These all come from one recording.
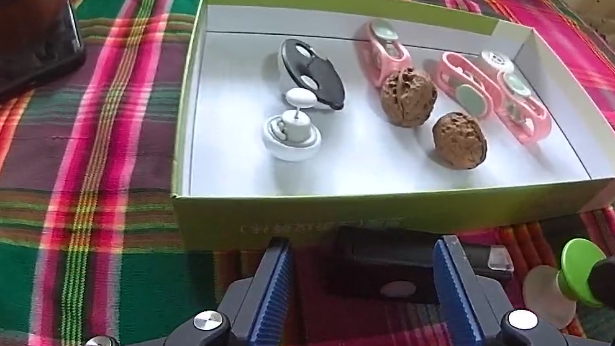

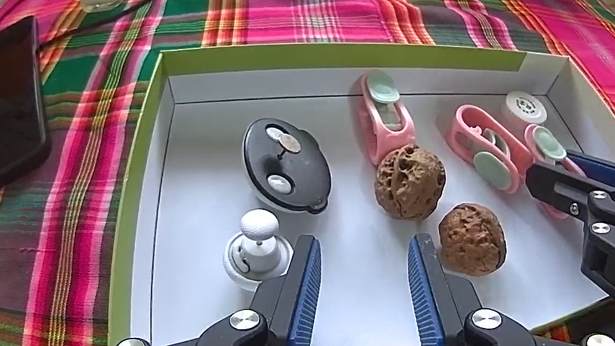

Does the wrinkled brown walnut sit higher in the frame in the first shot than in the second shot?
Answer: Yes
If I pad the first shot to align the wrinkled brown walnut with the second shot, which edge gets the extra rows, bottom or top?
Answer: Top
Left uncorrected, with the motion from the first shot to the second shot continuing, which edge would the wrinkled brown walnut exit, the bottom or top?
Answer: Bottom
